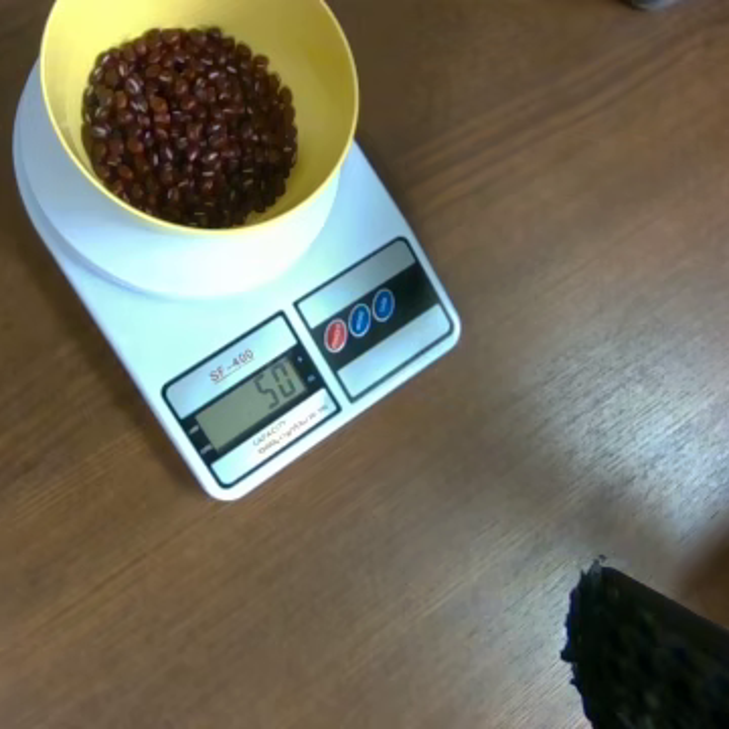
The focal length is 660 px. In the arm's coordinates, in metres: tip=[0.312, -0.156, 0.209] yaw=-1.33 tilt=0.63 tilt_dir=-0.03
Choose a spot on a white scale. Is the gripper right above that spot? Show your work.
White scale: at (264, 343)
Spot straight below the gripper: (183, 503)
Gap right in the image ~ 0.033 m
Gap up in the image ~ 0.074 m
Image right, in the arm's axes = (cos(yaw), sin(yaw)) = (cos(-1.33), sin(-1.33)) = (0.238, -0.971)
Image up, in the arm's axes = (-sin(yaw), cos(yaw)) = (0.971, 0.238)
Move = gap right * image right + gap up * image up = 0.033 * (0.238, -0.971) + 0.074 * (0.971, 0.238) = (0.080, -0.014) m
Target = tip + move = (0.312, -0.156) + (0.080, -0.014) = (0.392, -0.170) m
Length of the move = sqrt(0.080**2 + (-0.014)**2) = 0.081 m
Lined up (within 0.02 m)? 0.081 >= 0.02, so no
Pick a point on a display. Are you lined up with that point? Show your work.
Display: at (272, 385)
Spot straight below the gripper: (183, 503)
Gap right in the image ~ 0.037 m
Gap up in the image ~ 0.055 m
Image right, in the arm's axes = (cos(yaw), sin(yaw)) = (cos(-1.33), sin(-1.33)) = (0.238, -0.971)
Image up, in the arm's axes = (-sin(yaw), cos(yaw)) = (0.971, 0.238)
Move = gap right * image right + gap up * image up = 0.037 * (0.238, -0.971) + 0.055 * (0.971, 0.238) = (0.062, -0.023) m
Target = tip + move = (0.312, -0.156) + (0.062, -0.023) = (0.374, -0.179) m
Length of the move = sqrt(0.062**2 + (-0.023)**2) = 0.066 m
Lined up (within 0.02 m)? 0.066 >= 0.02, so no
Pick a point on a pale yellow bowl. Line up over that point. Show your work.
Pale yellow bowl: at (290, 33)
Spot straight below the gripper: (183, 503)
Gap right in the image ~ 0.035 m
Gap up in the image ~ 0.200 m
Image right, in the arm's axes = (cos(yaw), sin(yaw)) = (cos(-1.33), sin(-1.33)) = (0.238, -0.971)
Image up, in the arm's axes = (-sin(yaw), cos(yaw)) = (0.971, 0.238)
Move = gap right * image right + gap up * image up = 0.035 * (0.238, -0.971) + 0.200 * (0.971, 0.238) = (0.203, 0.014) m
Target = tip + move = (0.312, -0.156) + (0.203, 0.014) = (0.515, -0.142) m
Length of the move = sqrt(0.203**2 + 0.014**2) = 0.203 m
Lined up before moving (within 0.02 m)? 0.203 >= 0.02, so no
